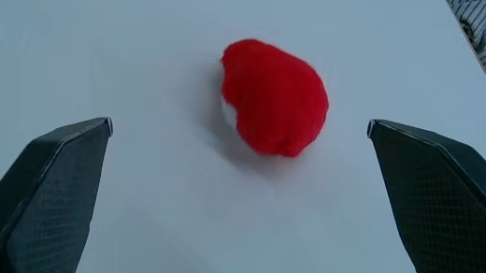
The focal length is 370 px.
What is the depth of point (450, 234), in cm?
6.8
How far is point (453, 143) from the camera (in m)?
0.072
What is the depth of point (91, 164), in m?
0.088
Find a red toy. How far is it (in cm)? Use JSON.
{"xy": [276, 97], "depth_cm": 17.0}
